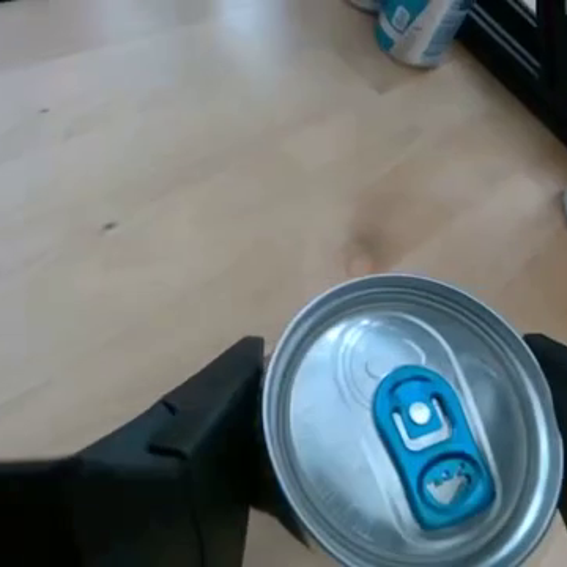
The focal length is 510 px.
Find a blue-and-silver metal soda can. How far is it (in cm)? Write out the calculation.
Location: (405, 30)
Edges: (377, 33), (455, 33)
Size in pixels = 455 - 377 = 78 px
True size ≈ 5.1 cm
Depth = focal length · true size / size in pixels = 510 · 5.1 / 78 = 33.3 cm
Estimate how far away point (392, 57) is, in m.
0.345
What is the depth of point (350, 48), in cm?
33.6
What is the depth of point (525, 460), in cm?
8.1
